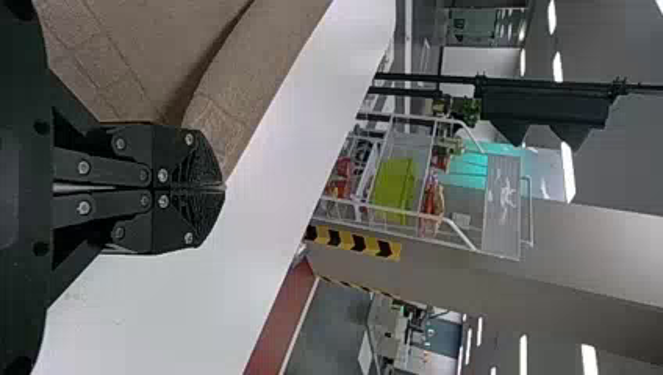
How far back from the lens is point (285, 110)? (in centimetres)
50.5 cm
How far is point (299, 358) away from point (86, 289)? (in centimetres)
338.2 cm
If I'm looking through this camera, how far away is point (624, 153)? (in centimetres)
383.8 cm
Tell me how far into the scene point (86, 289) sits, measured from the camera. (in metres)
0.254 m
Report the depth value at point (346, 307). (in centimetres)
477.1 cm
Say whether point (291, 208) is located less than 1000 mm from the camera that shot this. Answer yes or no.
yes
